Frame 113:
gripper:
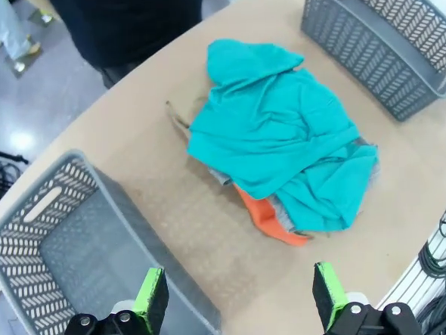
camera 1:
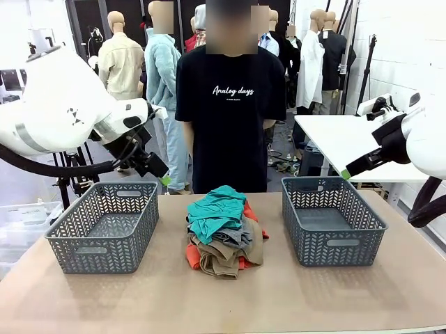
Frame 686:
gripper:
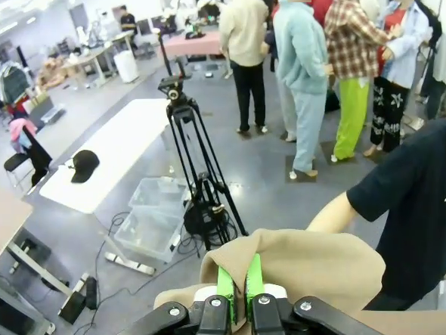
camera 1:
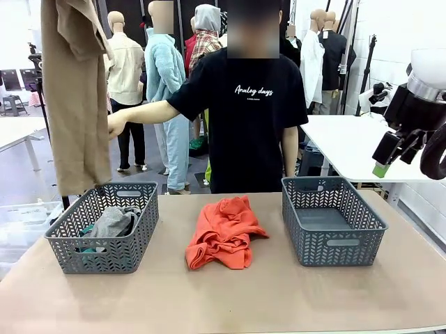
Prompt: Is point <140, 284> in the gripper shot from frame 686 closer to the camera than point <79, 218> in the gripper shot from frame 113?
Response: No.

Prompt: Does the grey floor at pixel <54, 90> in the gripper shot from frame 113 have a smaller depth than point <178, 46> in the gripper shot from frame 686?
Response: Yes.

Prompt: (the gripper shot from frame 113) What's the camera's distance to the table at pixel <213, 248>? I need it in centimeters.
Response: 39

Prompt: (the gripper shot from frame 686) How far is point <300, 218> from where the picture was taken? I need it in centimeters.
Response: 208

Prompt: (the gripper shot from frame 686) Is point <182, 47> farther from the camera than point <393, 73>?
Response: Yes.

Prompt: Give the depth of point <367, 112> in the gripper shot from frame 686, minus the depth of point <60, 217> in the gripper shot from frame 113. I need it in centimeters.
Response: 253

